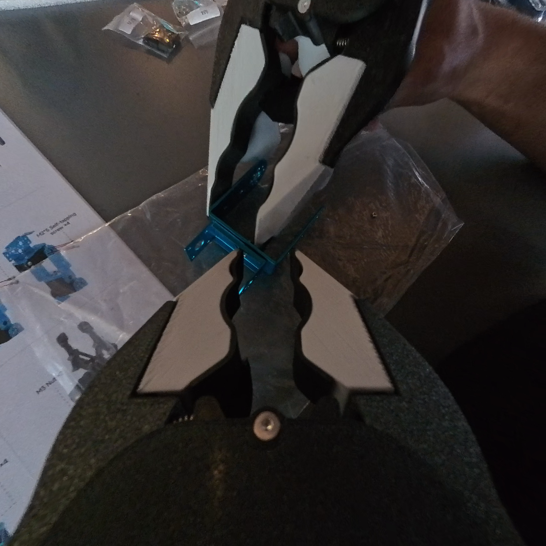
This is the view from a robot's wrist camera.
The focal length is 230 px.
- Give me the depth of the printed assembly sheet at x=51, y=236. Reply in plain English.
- The depth of the printed assembly sheet at x=51, y=236 is 151 mm.
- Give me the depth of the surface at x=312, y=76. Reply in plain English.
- The depth of the surface at x=312, y=76 is 108 mm.
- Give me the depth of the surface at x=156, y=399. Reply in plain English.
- The depth of the surface at x=156, y=399 is 60 mm.
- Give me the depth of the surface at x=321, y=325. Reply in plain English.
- The depth of the surface at x=321, y=325 is 82 mm.
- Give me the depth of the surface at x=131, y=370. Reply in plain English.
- The depth of the surface at x=131, y=370 is 66 mm.
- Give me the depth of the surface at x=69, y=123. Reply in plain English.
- The depth of the surface at x=69, y=123 is 176 mm.
